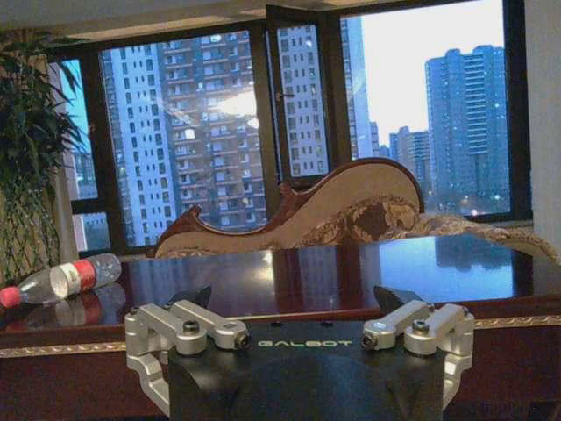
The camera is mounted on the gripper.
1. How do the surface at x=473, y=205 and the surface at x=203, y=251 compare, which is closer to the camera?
The surface at x=203, y=251
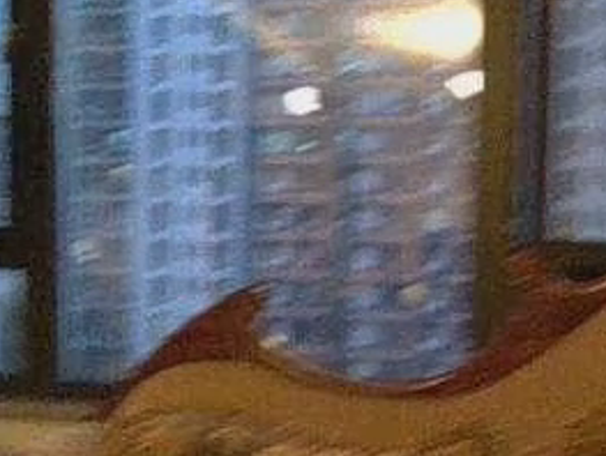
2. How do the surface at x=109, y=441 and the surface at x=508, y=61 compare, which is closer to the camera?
The surface at x=109, y=441
